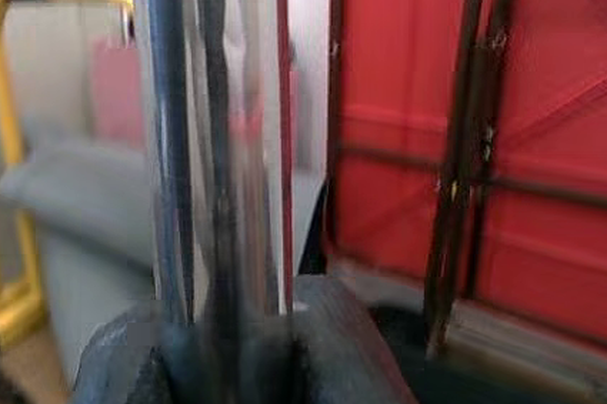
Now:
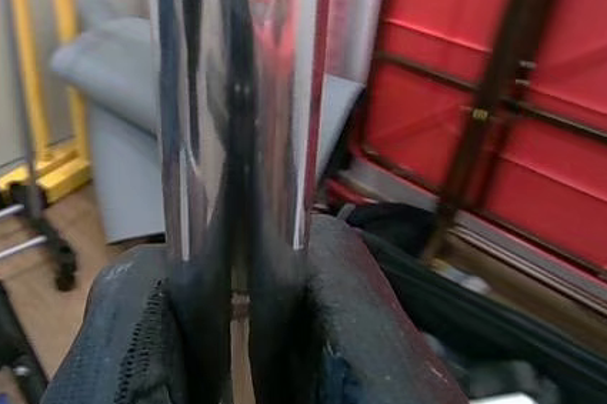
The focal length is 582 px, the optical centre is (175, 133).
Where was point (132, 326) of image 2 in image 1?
on the gripper
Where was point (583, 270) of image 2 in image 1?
[596, 352]
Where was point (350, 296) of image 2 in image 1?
on the gripper
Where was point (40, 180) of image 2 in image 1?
out of view
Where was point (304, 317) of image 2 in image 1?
on the gripper
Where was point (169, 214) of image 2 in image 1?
on the gripper
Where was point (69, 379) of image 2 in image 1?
on the gripper
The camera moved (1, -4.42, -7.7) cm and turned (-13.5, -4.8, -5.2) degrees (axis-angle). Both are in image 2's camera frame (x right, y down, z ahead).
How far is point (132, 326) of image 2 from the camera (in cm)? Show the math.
Same point in image 1: it moves with the camera, so can't triangulate
Depth ≈ 6.8 cm
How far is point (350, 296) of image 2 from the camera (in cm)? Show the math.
Same point in image 1: it moves with the camera, so can't triangulate
Depth ≈ 6.9 cm
